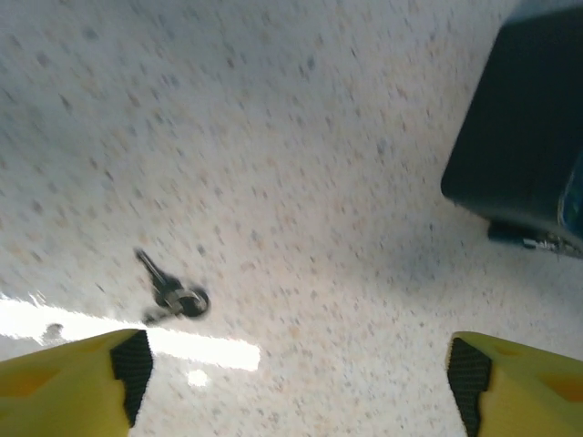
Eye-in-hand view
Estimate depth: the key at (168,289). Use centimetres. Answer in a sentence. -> From the viewpoint of this photo, the key at (168,289) is 16.3 cm away.
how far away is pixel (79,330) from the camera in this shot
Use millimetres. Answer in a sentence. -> The camera is separated from pixel (79,330) by 150 mm.
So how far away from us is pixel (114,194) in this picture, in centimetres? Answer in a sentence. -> In camera coordinates, pixel (114,194) has a depth of 14.5 cm.
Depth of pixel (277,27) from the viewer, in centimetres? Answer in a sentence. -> Relative to the camera, pixel (277,27) sits at a depth of 16.2 cm.
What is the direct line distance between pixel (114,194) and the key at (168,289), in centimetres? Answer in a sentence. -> The distance separating pixel (114,194) and the key at (168,289) is roughly 4.9 cm.
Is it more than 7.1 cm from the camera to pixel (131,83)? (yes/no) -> yes
